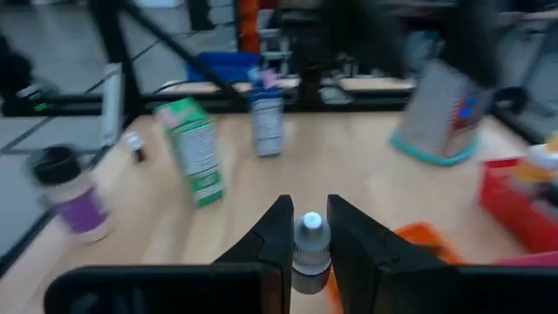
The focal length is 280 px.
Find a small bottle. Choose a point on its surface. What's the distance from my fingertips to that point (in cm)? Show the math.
Where the fingertips would meet: pixel (308, 206), depth ≈ 10.9 cm
Small bottle: pixel (63, 179), depth ≈ 27.7 cm
Ahead = object depth - fingertip depth = 27.7 - 10.9 = 16.8 cm
Right of the fingertips ≈ -22.6 cm
Down from the fingertips ≈ 0.2 cm
Total distance = sqrt(ahead^2 + right^2 + down^2) = sqrt(16.8^2 + (-22.6)^2 + 0.2^2) = 28.2 cm
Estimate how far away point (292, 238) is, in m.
0.077
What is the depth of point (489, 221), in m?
0.349
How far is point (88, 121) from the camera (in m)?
0.572
